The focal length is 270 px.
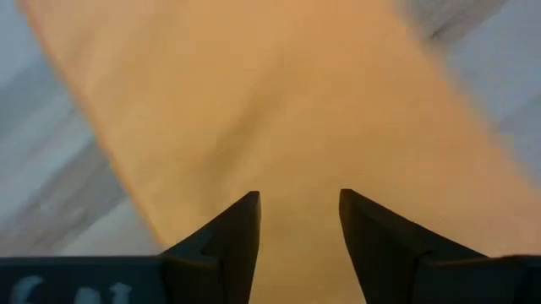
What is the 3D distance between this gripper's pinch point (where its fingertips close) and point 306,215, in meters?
0.03

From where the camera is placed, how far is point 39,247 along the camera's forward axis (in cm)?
14.3

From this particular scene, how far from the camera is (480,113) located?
132mm

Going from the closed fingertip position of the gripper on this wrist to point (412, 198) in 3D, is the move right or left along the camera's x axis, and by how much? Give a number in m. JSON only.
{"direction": "right", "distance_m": 0.058}

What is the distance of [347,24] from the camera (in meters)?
0.14

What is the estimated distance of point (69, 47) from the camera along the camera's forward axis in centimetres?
14.4

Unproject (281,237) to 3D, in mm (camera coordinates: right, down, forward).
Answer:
(4, 41, 135)

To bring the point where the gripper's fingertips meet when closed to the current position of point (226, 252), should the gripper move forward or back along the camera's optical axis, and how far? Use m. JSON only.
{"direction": "back", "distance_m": 0.049}

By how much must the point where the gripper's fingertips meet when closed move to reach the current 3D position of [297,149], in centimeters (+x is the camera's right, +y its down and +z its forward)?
(0.2, -2.2, 2.6)

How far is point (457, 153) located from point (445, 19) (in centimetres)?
6.7

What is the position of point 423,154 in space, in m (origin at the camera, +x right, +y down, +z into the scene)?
(0.074, 0.000, 0.133)

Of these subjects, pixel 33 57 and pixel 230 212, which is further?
pixel 33 57

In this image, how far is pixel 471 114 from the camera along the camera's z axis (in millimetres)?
132

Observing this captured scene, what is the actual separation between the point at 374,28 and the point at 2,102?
7.87 inches

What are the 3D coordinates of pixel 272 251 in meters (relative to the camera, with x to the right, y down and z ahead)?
(0.000, 0.048, 0.135)

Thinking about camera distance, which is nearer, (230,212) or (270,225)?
(230,212)

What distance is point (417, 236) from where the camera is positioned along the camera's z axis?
0.07 meters

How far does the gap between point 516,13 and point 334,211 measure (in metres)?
0.13

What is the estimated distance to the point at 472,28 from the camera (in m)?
0.13

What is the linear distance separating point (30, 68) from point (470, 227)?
24.0 centimetres

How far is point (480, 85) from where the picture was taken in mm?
132

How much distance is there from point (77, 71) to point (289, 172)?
124mm

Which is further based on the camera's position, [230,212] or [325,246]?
[325,246]

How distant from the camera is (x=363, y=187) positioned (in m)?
0.13

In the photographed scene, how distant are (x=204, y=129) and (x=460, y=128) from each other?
0.13 metres
